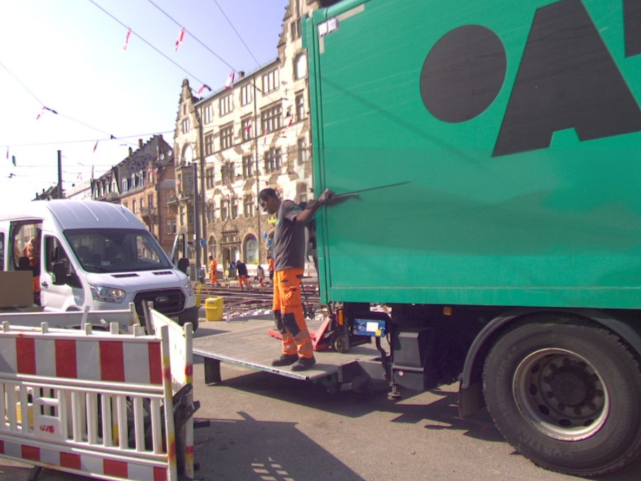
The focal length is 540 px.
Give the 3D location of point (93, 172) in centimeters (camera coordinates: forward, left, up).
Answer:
(2044, 887, 258)

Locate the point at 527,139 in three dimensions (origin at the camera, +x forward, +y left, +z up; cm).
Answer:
(365, -132, 63)

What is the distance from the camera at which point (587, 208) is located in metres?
3.44

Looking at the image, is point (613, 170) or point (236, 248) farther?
point (236, 248)

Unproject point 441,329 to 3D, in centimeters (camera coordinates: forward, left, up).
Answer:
(487, -106, -77)

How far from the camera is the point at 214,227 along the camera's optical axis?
5703 cm

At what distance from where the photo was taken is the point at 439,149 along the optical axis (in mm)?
4120

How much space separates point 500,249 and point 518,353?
688 mm

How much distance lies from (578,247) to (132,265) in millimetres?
8730

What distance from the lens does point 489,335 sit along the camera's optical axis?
3.95 metres

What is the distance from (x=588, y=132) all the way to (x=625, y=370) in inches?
54.7

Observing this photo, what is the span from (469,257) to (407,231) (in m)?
0.53

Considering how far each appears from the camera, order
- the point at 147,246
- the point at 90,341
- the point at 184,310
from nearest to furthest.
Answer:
the point at 90,341, the point at 184,310, the point at 147,246

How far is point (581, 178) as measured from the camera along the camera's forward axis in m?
3.47

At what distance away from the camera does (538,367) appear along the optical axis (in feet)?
11.9

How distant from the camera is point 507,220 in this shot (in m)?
3.75

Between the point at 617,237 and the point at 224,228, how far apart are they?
53523 millimetres

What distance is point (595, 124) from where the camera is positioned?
344 centimetres

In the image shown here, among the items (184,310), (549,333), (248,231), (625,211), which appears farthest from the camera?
(248,231)

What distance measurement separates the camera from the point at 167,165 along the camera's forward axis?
6997 centimetres

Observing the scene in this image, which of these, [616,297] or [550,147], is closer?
[616,297]

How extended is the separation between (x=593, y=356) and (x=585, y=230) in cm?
75

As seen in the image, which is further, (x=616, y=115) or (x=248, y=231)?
(x=248, y=231)
